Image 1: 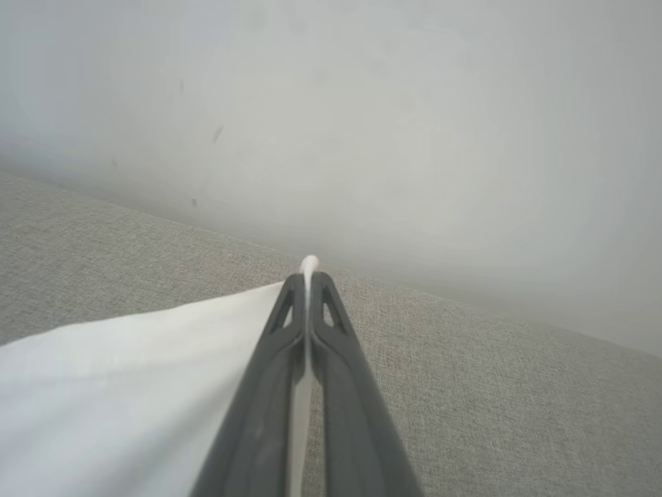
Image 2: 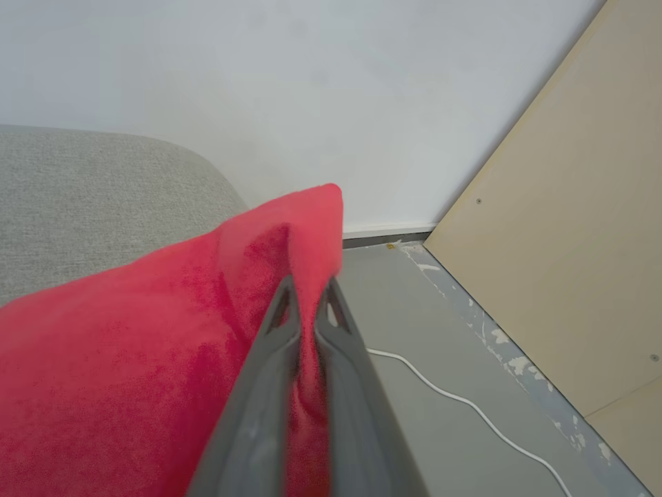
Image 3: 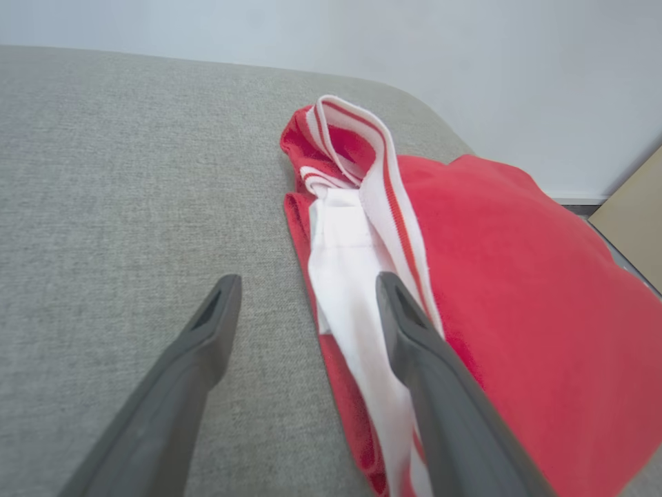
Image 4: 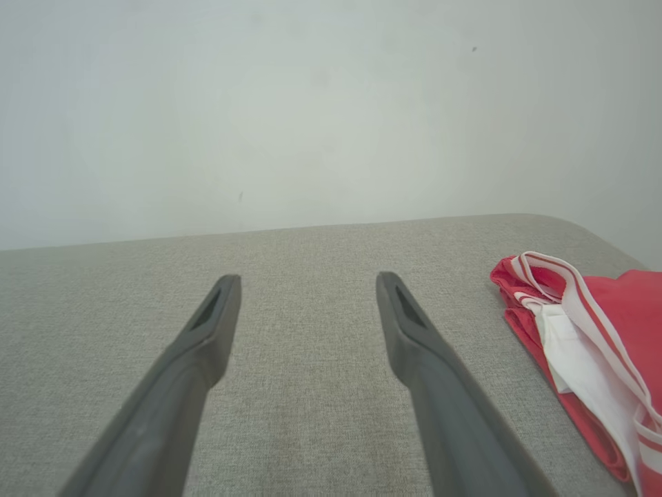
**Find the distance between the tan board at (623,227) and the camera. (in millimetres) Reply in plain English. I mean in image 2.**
618 mm, roughly.

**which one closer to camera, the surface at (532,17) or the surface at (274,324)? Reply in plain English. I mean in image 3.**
It's the surface at (274,324).

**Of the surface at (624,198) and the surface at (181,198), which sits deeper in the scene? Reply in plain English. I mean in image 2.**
It would be the surface at (624,198).

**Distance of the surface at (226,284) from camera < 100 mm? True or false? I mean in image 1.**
False

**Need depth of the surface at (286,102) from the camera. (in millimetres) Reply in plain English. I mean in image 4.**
It's roughly 533 mm from the lens.

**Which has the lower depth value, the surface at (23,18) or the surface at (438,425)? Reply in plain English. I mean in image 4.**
The surface at (438,425) is the nearer one.

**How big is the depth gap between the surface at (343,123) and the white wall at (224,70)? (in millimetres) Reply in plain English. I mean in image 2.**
Close to 122 mm.

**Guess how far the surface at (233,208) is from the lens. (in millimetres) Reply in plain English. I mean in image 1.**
About 361 mm.

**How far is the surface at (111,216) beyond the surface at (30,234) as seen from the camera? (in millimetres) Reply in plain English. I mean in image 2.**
By about 43 mm.

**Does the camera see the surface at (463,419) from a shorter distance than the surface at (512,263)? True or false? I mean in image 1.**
True

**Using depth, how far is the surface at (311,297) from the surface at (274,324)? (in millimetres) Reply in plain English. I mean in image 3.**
Just about 19 mm.

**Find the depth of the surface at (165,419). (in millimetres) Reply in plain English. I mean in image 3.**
The depth is 62 mm.

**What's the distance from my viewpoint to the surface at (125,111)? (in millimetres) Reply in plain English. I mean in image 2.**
Approximately 396 mm.

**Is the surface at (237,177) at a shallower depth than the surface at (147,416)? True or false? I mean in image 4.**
False

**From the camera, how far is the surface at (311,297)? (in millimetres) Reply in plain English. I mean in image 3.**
The surface at (311,297) sits about 135 mm away.

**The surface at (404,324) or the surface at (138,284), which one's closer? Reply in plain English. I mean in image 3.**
Going with the surface at (404,324).

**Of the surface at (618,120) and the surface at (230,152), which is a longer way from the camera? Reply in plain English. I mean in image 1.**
The surface at (230,152) is farther.

